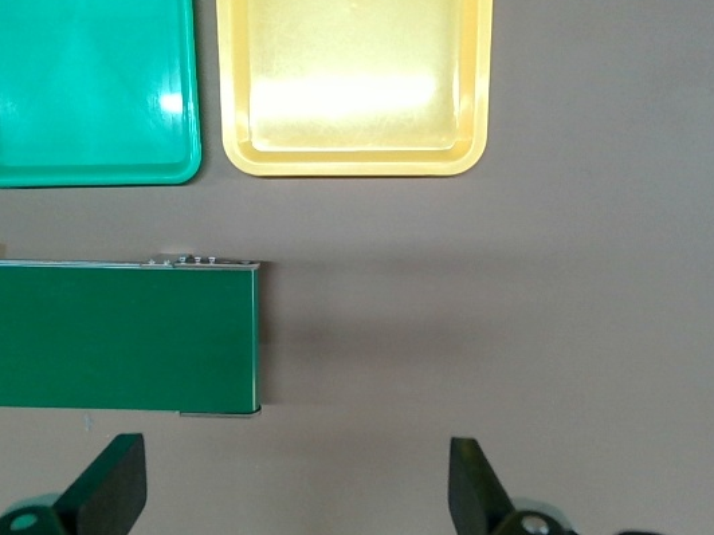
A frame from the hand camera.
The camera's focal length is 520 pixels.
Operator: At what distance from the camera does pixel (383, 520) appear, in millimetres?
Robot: 627 mm
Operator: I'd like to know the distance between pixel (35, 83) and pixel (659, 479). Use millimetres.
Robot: 826 mm
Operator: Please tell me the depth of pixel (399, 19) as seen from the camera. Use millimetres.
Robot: 517 mm
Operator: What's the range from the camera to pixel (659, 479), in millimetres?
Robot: 621 mm
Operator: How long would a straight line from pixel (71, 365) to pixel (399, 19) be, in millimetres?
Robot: 480 mm
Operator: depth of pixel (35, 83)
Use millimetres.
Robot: 524 mm
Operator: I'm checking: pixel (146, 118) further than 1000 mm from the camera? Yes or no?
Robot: No
